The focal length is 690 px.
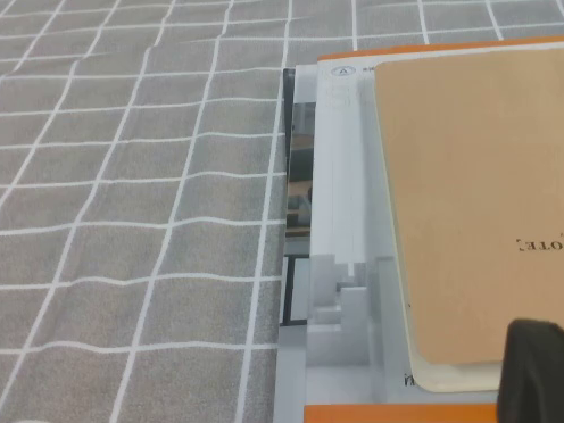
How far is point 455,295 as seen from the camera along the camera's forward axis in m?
0.264

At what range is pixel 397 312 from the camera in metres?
0.280

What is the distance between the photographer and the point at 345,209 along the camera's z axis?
0.328 metres

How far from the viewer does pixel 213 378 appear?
28.5 cm

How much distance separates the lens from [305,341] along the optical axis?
0.286m

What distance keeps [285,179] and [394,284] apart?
0.115 meters

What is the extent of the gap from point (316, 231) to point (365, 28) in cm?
23.3

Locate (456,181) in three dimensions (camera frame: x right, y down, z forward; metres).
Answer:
(0.079, -0.014, 0.312)

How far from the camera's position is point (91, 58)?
0.517m

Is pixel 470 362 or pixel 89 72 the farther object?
pixel 89 72

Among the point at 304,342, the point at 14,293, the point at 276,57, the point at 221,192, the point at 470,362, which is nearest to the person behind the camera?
the point at 470,362

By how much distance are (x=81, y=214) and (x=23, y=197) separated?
1.66 inches

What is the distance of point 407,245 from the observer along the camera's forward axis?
28.8 centimetres

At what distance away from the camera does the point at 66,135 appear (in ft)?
1.444

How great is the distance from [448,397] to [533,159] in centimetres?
12.6

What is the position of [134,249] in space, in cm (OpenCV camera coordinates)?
(-7.5, 1.9, 35.2)

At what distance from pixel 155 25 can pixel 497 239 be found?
36.5 centimetres

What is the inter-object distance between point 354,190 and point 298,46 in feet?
0.634

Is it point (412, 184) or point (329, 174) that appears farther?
point (329, 174)

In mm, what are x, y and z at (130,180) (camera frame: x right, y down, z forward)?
(-87, -18, 398)

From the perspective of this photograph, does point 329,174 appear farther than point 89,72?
No

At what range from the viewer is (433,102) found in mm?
361

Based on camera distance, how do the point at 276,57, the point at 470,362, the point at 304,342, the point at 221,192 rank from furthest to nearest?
the point at 276,57
the point at 221,192
the point at 304,342
the point at 470,362
